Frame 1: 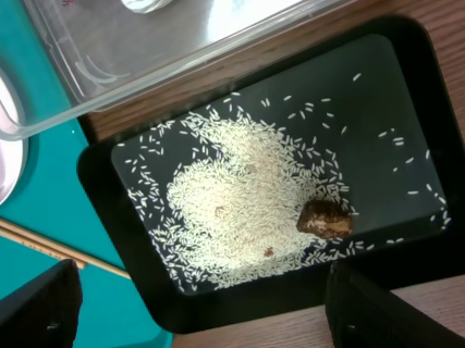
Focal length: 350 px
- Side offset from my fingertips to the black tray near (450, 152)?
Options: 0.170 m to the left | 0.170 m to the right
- 0.170 m to the right
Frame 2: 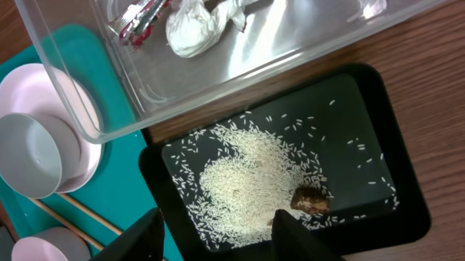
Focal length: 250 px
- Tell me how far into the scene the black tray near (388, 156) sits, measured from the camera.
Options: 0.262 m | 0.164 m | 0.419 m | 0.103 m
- 0.262 m
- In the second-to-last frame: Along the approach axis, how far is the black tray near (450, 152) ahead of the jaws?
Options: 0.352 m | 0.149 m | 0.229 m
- 0.149 m
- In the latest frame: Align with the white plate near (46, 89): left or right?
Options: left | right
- left
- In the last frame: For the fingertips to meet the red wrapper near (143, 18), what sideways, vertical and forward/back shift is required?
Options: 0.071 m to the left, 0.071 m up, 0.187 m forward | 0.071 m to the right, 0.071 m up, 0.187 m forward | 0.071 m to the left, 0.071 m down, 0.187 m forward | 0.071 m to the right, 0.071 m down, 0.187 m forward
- 0.071 m to the left, 0.071 m up, 0.187 m forward
